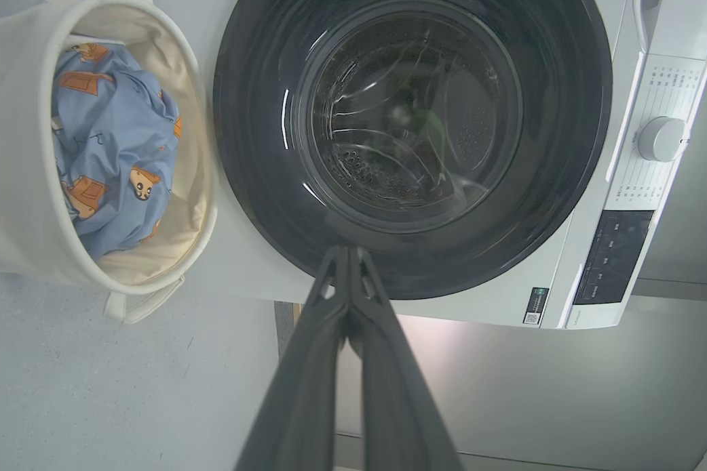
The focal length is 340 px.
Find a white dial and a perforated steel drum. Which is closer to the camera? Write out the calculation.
White dial: pixel (661, 138), depth: about 41.7 cm
Perforated steel drum: pixel (399, 158), depth: about 49.4 cm
Compare the depths: 41.7 < 49.4
Closer: white dial
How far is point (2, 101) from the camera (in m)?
0.242
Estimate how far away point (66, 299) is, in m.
0.503
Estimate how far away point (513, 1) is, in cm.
37.4
